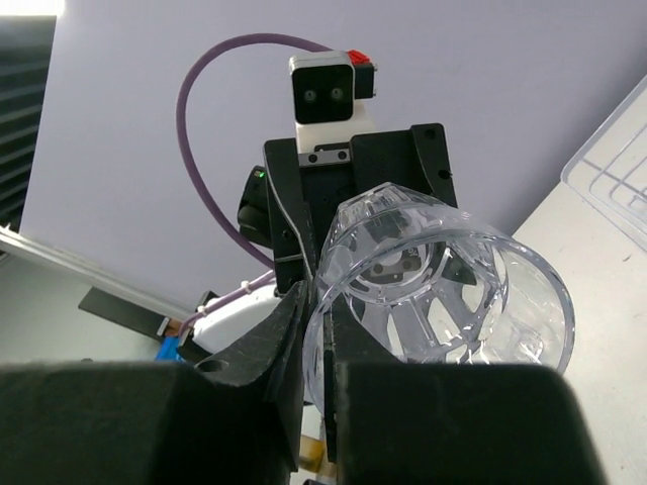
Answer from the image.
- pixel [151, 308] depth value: 894 millimetres.
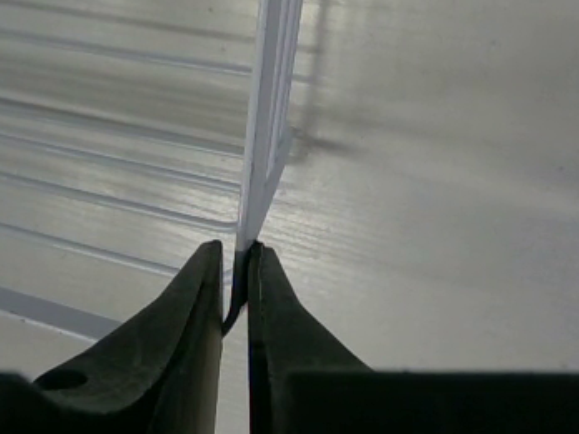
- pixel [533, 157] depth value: 229 millimetres.
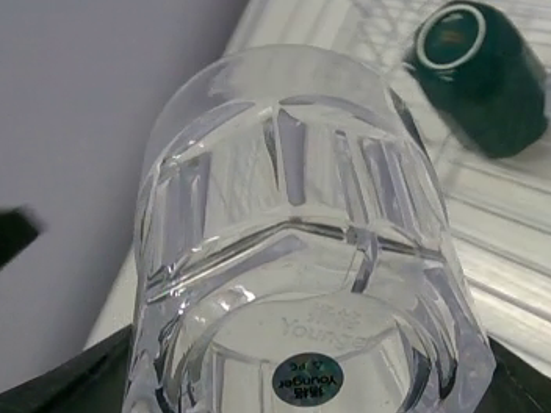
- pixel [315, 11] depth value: 704 millimetres.
